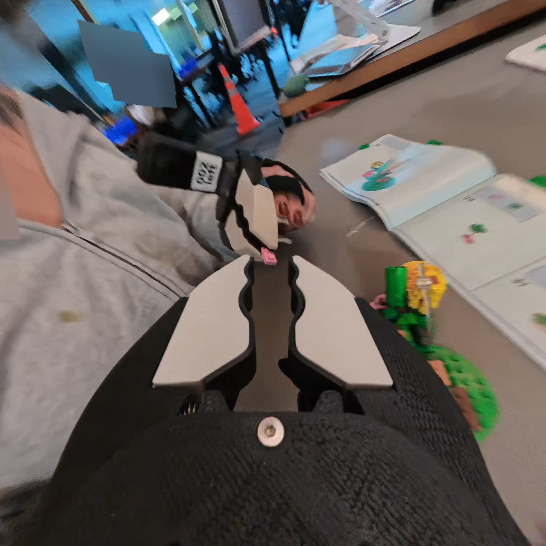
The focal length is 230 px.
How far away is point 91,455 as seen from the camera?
0.049m

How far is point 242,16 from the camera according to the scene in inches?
30.91

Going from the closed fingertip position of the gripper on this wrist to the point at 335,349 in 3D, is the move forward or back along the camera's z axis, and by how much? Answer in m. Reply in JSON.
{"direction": "back", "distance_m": 0.072}

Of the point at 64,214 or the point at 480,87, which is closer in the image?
the point at 64,214

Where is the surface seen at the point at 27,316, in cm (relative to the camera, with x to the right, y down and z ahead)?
(-18.8, 3.3, 17.5)

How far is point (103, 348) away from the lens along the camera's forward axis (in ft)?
0.642

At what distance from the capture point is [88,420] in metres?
0.055

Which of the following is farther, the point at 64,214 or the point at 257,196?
the point at 64,214

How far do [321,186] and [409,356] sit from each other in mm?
347

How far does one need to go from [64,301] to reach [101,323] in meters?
0.033

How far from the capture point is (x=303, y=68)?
1.982ft

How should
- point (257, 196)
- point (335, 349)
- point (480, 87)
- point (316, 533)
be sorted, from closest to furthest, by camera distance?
1. point (316, 533)
2. point (335, 349)
3. point (257, 196)
4. point (480, 87)

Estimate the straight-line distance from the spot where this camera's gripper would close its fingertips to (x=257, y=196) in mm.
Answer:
60

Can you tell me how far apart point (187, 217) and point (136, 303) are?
0.622 ft

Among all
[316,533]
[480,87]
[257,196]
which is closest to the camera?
[316,533]

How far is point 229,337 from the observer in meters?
0.077

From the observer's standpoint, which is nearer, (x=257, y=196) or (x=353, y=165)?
(x=257, y=196)

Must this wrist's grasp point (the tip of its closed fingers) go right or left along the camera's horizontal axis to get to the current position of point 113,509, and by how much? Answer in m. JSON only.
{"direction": "left", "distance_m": 0.027}

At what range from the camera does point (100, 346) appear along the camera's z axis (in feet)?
0.640

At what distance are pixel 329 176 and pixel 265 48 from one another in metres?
0.857

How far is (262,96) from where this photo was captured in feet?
11.995

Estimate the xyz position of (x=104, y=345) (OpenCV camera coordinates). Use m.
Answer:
(-0.145, 0.063, 0.197)

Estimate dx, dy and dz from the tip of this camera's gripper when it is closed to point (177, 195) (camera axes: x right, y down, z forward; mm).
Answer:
(-151, -115, 220)

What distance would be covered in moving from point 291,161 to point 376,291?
0.351m

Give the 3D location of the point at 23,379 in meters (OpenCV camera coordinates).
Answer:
(-0.178, 0.076, 0.163)

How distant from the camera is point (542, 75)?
31.5 cm

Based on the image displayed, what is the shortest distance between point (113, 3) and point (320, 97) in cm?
656.5
